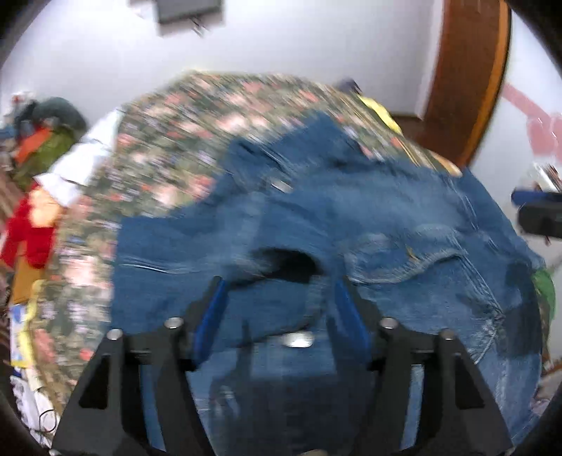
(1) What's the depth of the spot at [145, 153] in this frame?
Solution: 356 millimeters
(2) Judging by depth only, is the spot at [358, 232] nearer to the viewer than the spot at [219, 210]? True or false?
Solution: true
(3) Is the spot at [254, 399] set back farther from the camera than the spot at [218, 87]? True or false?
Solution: false
